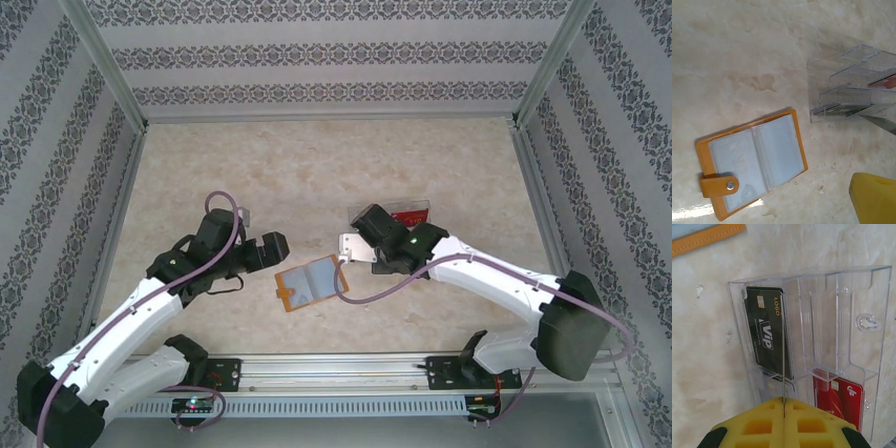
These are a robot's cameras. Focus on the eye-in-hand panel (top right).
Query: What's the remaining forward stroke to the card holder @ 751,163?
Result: around 121 mm
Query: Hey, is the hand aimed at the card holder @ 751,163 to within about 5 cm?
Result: no
